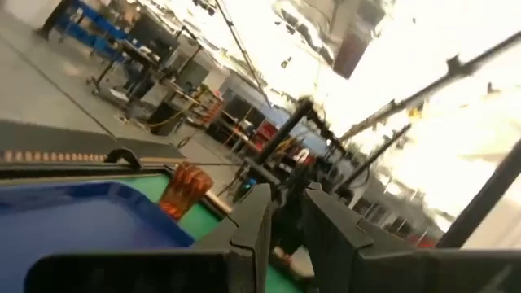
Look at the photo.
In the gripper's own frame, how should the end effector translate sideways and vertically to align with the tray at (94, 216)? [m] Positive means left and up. [+0.272, -0.181]
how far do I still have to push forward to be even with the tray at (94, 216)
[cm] 24.9
